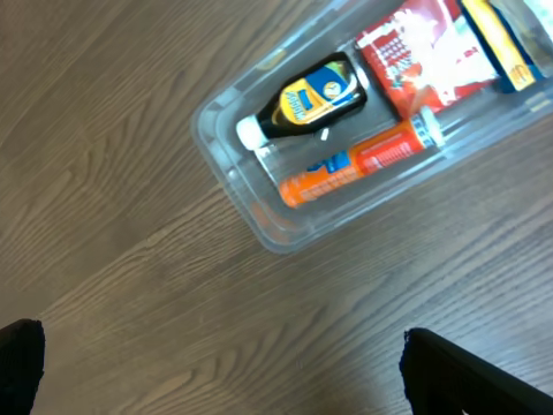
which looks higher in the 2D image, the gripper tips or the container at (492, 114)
the container at (492, 114)
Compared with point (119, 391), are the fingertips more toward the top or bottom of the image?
top
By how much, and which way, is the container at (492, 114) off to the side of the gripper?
right by 226 mm
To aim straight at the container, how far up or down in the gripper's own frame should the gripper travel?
up by 7 mm
